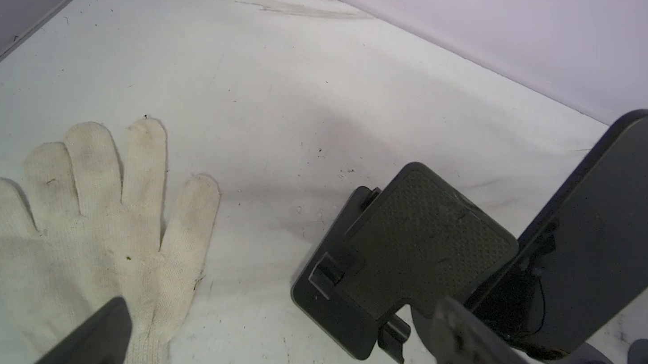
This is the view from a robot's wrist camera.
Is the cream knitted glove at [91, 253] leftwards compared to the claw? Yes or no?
Yes
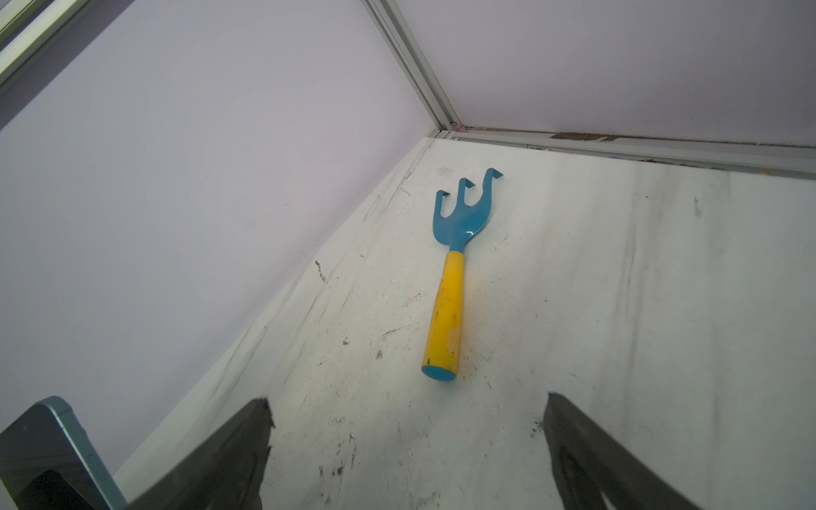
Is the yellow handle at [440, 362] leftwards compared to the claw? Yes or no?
No
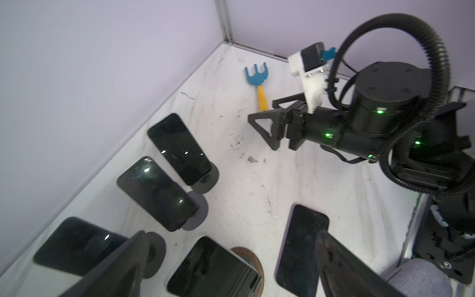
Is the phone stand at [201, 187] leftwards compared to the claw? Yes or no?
Yes
